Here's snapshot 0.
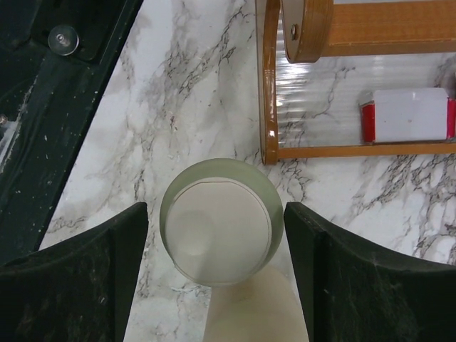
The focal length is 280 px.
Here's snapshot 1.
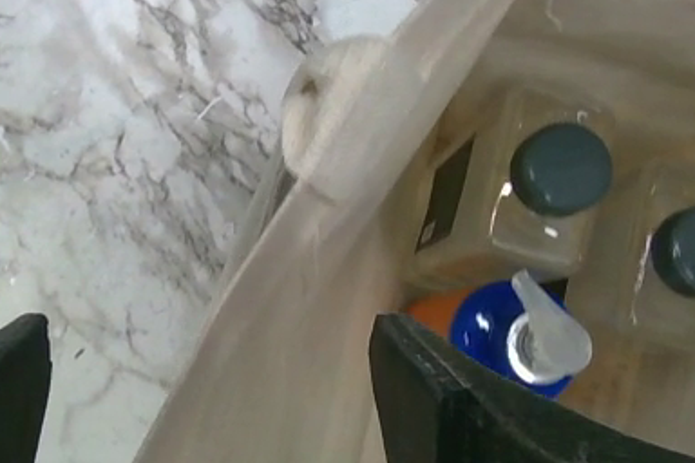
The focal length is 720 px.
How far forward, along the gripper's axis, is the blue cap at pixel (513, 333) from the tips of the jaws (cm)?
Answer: 6.6 centimeters.
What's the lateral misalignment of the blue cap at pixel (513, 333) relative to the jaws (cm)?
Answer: Right: 11.4 centimeters.
